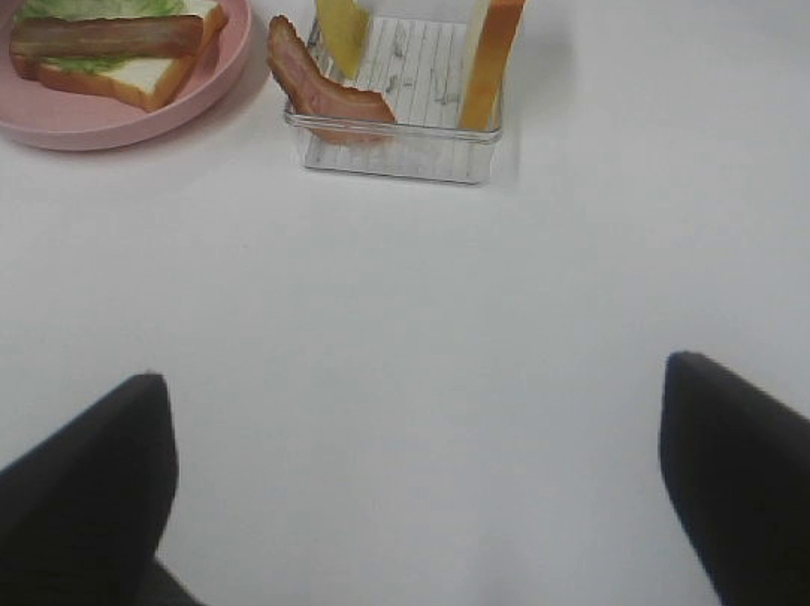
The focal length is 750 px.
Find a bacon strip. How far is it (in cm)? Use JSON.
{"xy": [172, 38], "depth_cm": 51.9}
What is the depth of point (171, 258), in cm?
43.6
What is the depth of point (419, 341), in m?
0.402
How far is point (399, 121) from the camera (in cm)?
51.5
